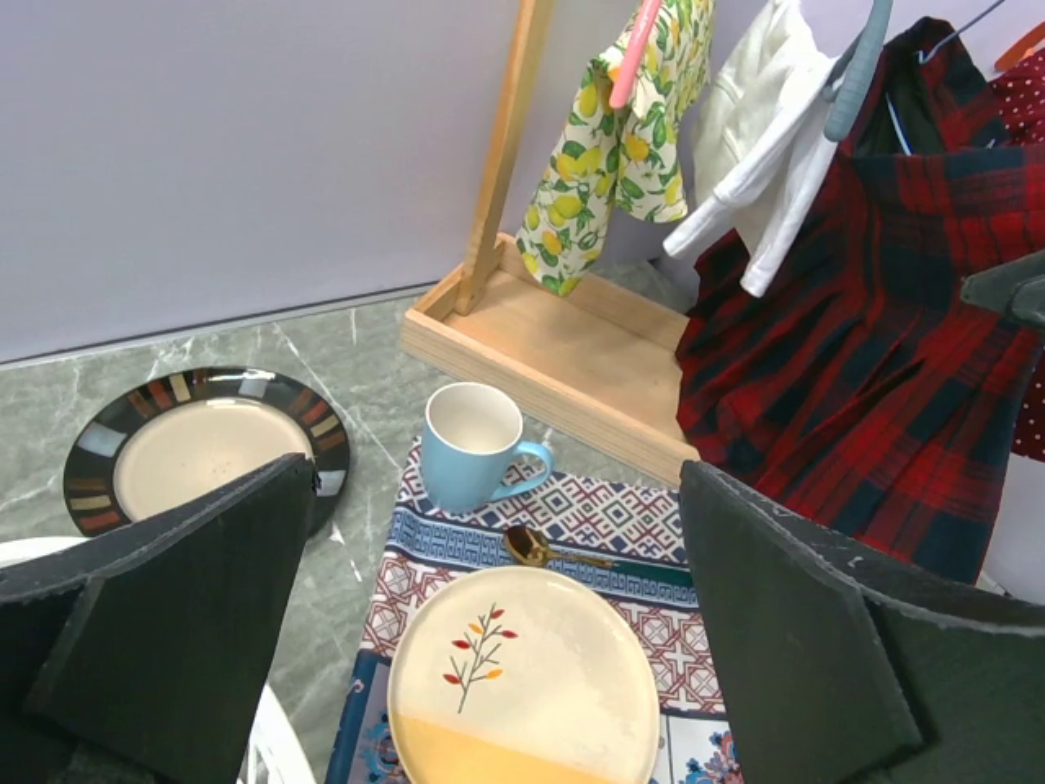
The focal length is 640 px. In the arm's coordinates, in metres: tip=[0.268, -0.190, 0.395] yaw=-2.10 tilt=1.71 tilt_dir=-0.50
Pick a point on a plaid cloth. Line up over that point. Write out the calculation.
Plaid cloth: at (854, 392)
Going straight down, the gripper lands: below the picture
Error right in the picture ≈ 0.305 m
Error up in the picture ≈ 0.270 m
Picture right, in the arm's axes = (cos(yaw), sin(yaw)) = (cos(-2.10), sin(-2.10)) = (-0.505, -0.863)
Picture up, in the arm's axes = (-sin(yaw), cos(yaw)) = (0.863, -0.505)
Move = error right × picture right + error up × picture up = 0.305 × (-0.505, -0.863) + 0.270 × (0.863, -0.505) = (0.079, -0.400) m
Target = tip + move = (0.268, -0.190) + (0.079, -0.400) = (0.347, -0.590) m
Distance to move = √(0.079² + (-0.400)²) = 0.408 m
Lined up before moving (within 0.02 m)? 0.408 ≥ 0.02, so no
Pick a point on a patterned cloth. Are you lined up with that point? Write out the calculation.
Patterned cloth: at (614, 159)
Going straight down, the gripper lands: below the picture
Error right in the picture ≈ 0.091 m
Error up in the picture ≈ 0.382 m
Picture right, in the arm's axes = (cos(yaw), sin(yaw)) = (cos(-2.10), sin(-2.10)) = (-0.505, -0.863)
Picture up, in the arm's axes = (-sin(yaw), cos(yaw)) = (0.863, -0.505)
Move = error right × picture right + error up × picture up = 0.091 × (-0.505, -0.863) + 0.382 × (0.863, -0.505) = (0.284, -0.271) m
Target = tip + move = (0.268, -0.190) + (0.284, -0.271) = (0.552, -0.461) m
Distance to move = √(0.284² + (-0.271)²) = 0.393 m
Lined up (within 0.02 m)? 0.393 ≥ 0.02, so no
